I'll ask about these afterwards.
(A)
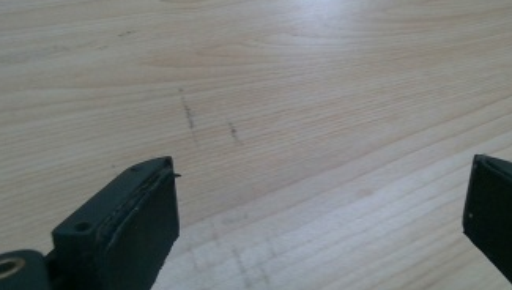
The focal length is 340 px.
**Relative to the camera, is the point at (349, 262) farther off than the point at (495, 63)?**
no

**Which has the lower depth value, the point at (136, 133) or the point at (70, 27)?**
Should be the point at (136, 133).

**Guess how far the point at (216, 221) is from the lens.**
Somewhere near 165 mm.

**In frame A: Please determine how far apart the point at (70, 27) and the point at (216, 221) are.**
About 158 mm.

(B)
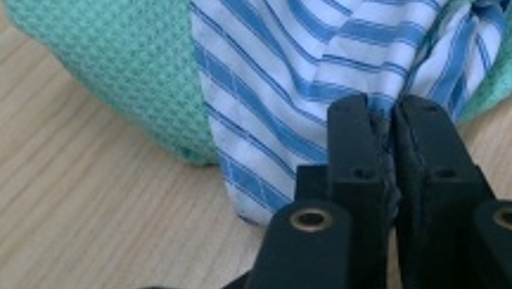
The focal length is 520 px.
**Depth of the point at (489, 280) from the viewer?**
Maybe 62 mm.

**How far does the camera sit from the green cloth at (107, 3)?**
About 124 mm.

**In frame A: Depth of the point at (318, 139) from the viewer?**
Its depth is about 193 mm.

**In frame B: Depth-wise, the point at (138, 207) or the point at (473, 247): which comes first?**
The point at (473, 247) is closest.

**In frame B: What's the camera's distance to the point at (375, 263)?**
Its depth is about 76 mm.

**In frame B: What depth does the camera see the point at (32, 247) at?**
It's 133 mm away.

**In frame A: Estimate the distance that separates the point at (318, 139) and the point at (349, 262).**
It's about 69 mm.

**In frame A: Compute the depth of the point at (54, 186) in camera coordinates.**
170 mm.

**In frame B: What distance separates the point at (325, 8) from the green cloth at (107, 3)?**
The distance is about 52 mm.

